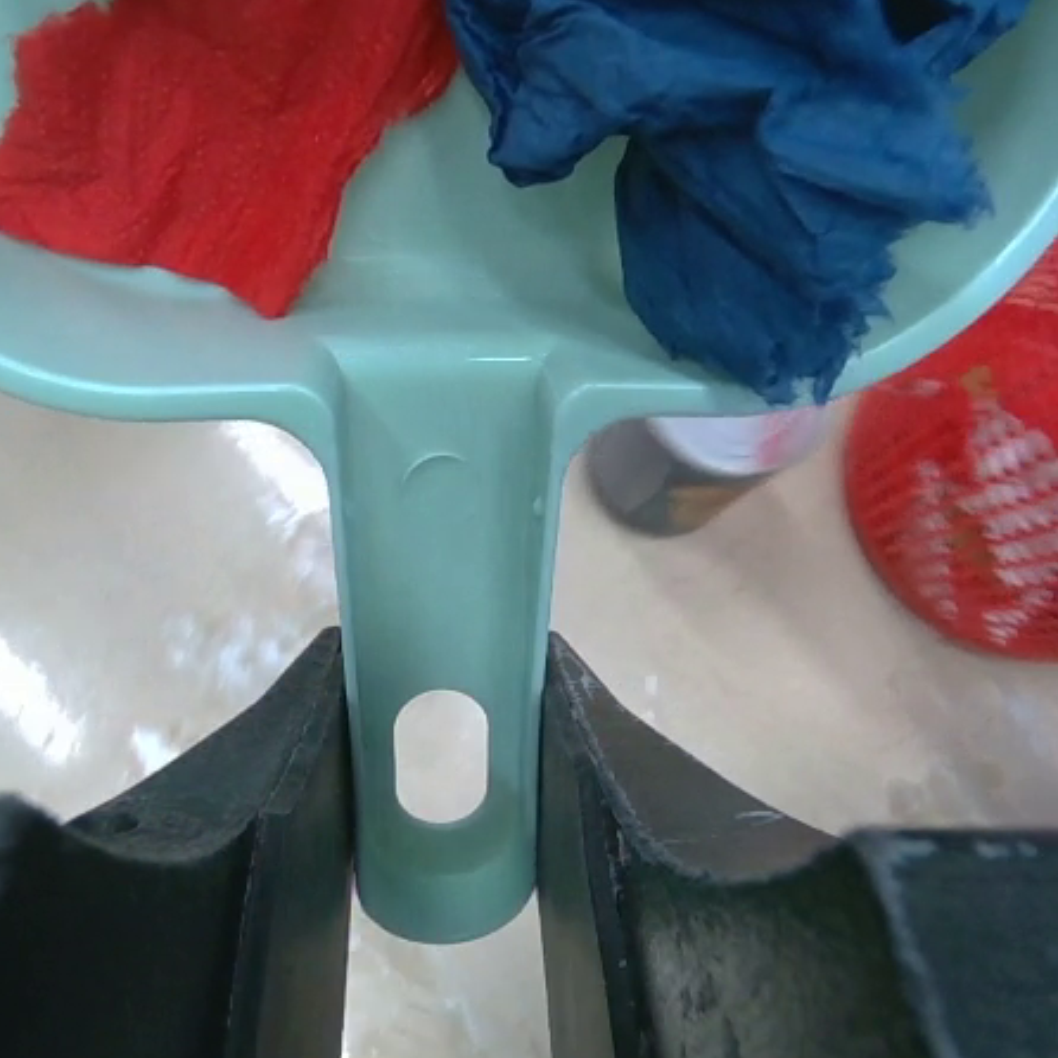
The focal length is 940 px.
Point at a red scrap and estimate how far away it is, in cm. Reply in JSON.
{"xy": [195, 119], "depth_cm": 11.2}
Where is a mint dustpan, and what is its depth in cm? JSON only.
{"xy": [466, 340], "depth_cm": 11.0}
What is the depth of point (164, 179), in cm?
11.5
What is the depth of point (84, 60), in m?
0.11
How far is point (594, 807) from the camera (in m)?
0.08
